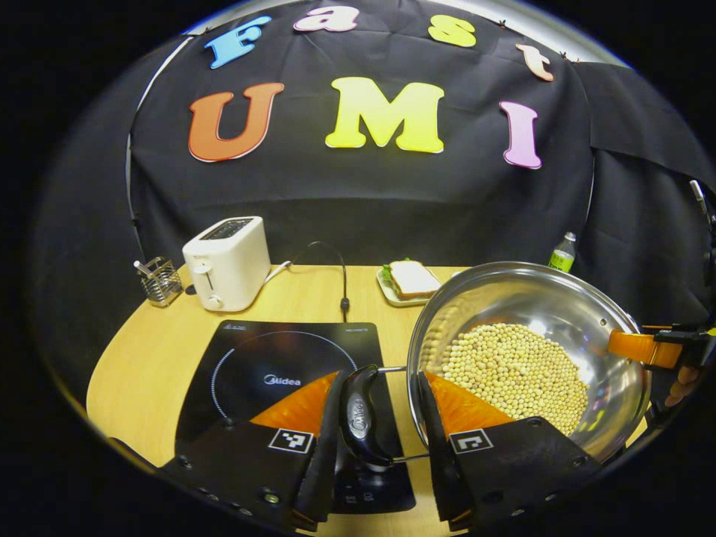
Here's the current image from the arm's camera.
ok so the surface at x=538, y=378 and the surface at x=573, y=286, which one is further away from the camera in this shot
a. the surface at x=538, y=378
b. the surface at x=573, y=286
Answer:
b
ok so the white toaster @ x=226, y=261 and the steel pot @ x=532, y=298, which one is further away from the camera in this shot
a. the white toaster
b. the steel pot
Answer:
a
ok so the sandwich plate @ x=411, y=280 and the black induction cooktop @ x=271, y=358, which one is further away from the camera in this shot
a. the sandwich plate
b. the black induction cooktop
Answer:
a
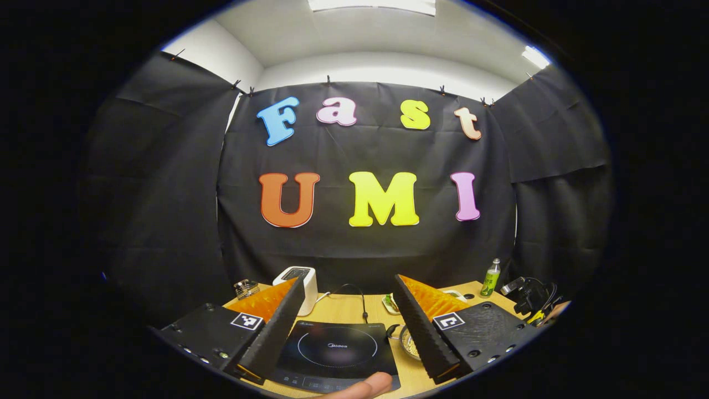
ok so the surface at x=378, y=92 and the surface at x=378, y=330, which one is further away from the camera in this shot
a. the surface at x=378, y=92
b. the surface at x=378, y=330
Answer:
a
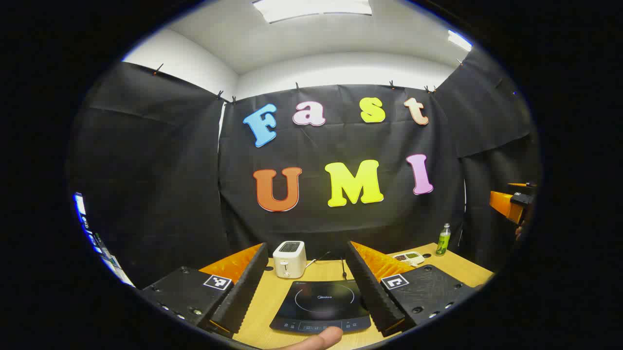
ok so the surface at x=385, y=197 and the toaster @ x=289, y=259, which one is further away from the camera in this shot
a. the toaster @ x=289, y=259
b. the surface at x=385, y=197
Answer:
b
